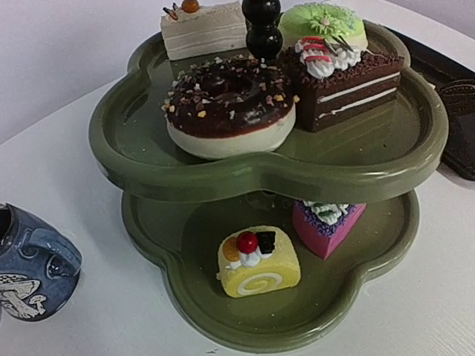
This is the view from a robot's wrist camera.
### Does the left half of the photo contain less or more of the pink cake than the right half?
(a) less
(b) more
a

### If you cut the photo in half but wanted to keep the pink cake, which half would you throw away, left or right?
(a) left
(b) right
a

